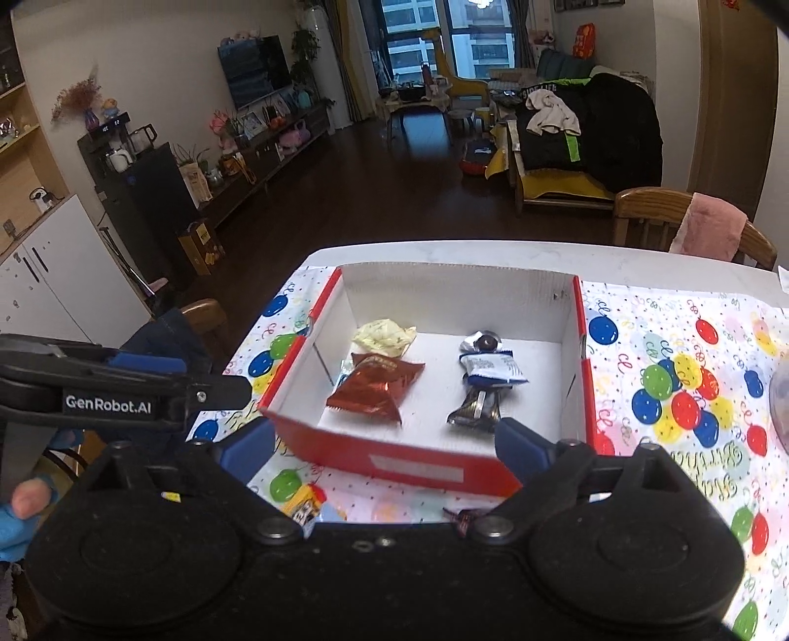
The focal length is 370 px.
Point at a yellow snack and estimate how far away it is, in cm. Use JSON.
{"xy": [384, 337], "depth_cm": 41.7}
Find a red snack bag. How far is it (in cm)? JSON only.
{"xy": [379, 381], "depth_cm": 37.7}
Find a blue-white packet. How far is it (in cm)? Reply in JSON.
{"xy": [491, 368], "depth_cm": 37.2}
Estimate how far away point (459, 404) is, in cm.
39.7
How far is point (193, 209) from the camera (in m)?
2.106
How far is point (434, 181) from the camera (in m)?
2.469
